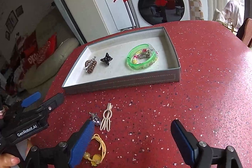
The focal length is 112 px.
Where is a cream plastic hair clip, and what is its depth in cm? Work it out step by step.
Pixel: (106, 120)
Opposite edges: (104, 130), (108, 102)
Size in the image = sqrt((108 - 104)^2 + (130 - 102)^2) = 28 px
True size: about 5.3 cm
Depth = focal length * true size / size in the image = 112 * 5.3 / 28 = 21.2 cm
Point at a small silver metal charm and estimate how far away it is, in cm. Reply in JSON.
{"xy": [96, 119], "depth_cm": 20.5}
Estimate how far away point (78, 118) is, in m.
0.227
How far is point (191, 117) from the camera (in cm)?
16.1
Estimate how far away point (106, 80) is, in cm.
22.0
